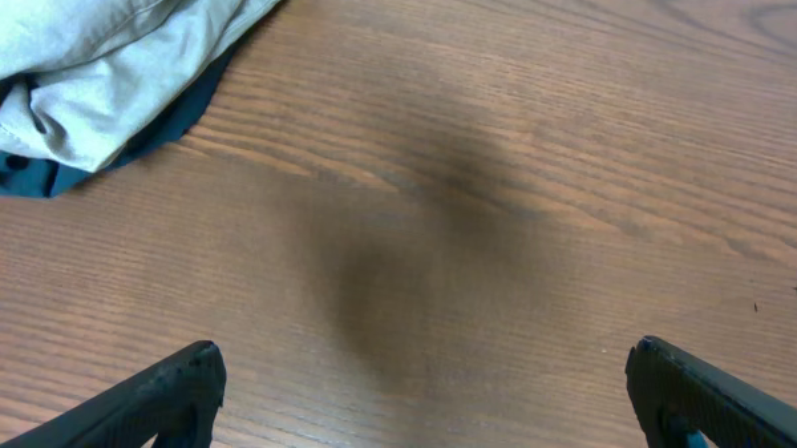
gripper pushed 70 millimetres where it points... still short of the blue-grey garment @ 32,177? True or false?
True

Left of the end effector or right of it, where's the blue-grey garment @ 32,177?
Left

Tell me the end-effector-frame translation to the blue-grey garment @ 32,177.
233 millimetres to the left; 22 millimetres down; 163 millimetres forward

